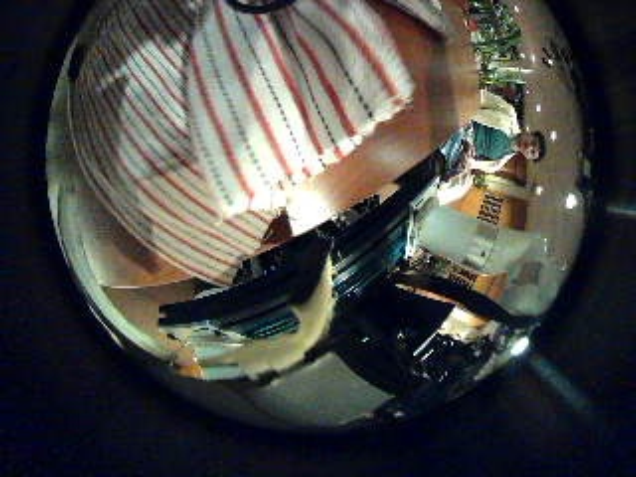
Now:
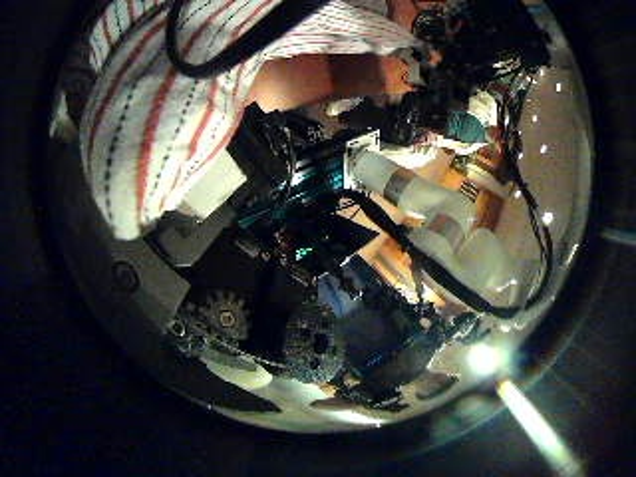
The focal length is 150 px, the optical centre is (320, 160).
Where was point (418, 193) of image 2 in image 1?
[502, 252]
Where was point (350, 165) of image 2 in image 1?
[415, 231]
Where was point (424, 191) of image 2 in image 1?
[507, 247]
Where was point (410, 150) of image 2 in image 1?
[449, 184]
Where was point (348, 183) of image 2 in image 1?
[411, 251]
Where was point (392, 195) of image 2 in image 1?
[476, 262]
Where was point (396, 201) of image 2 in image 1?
[480, 267]
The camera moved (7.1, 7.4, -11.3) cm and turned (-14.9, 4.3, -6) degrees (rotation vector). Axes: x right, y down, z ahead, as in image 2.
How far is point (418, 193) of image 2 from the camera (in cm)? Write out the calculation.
In image 1: (502, 252)
Lens distortion: too large to triangulate
Depth ~ 26.6 cm
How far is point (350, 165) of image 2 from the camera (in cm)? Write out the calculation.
In image 1: (415, 231)
Lens distortion: too large to triangulate
Depth ~ 40.1 cm
